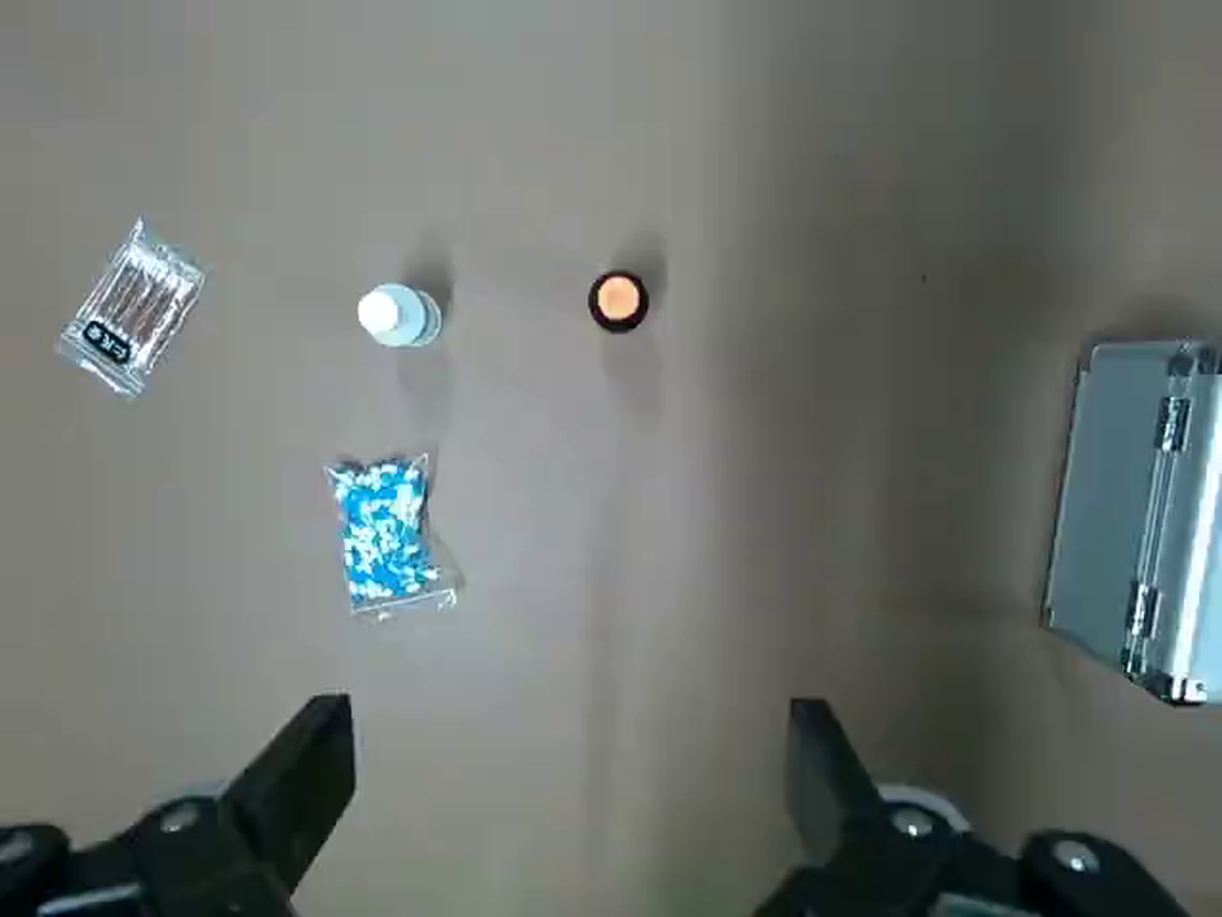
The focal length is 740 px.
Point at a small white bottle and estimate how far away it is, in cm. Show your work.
Location: (401, 316)
Opposite edges: (400, 283), (400, 346)
Size in pixels = 346 - 283 = 63 px
Actual size ≈ 4.6 cm
Distance = focal length · actual size / size in pixels = 740 · 4.6 / 63 = 54.0 cm
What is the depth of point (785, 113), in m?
0.590
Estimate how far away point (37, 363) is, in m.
0.622
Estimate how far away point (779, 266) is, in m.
0.608
